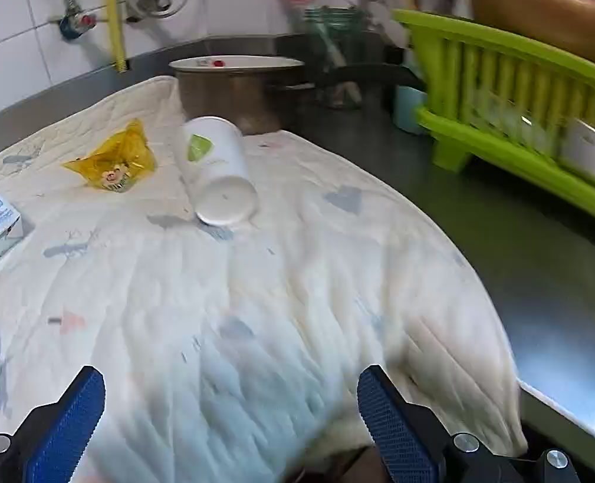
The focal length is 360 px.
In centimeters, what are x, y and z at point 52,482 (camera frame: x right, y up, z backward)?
(-5.5, -5.6, -5.6)

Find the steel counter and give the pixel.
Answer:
(553,285)

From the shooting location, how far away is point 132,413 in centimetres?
16.7

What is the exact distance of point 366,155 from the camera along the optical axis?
0.43m

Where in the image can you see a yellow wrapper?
(115,162)

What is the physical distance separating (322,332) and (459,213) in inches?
8.07

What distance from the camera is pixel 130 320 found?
0.22 m

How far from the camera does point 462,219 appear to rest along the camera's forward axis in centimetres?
32.3

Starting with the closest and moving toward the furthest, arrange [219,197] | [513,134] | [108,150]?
[219,197] → [513,134] → [108,150]

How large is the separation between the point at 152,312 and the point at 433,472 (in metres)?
0.20

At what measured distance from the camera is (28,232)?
308 millimetres

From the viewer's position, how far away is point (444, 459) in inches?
2.69

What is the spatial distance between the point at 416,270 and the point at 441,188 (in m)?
0.16

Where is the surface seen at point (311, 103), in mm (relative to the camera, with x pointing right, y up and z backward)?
(30, 228, -576)

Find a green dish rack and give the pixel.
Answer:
(553, 121)

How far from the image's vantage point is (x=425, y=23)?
0.30 metres

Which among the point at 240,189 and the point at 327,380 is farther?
the point at 240,189

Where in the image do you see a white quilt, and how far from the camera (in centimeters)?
(200, 315), 22.3 centimeters

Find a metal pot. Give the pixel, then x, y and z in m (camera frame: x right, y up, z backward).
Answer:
(234, 88), at (-0.070, 0.191, -0.418)

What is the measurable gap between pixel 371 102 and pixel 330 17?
0.16m

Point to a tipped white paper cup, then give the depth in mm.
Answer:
(218,174), 268 mm

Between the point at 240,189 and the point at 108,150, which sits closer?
the point at 240,189

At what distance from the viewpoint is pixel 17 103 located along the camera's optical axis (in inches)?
15.39
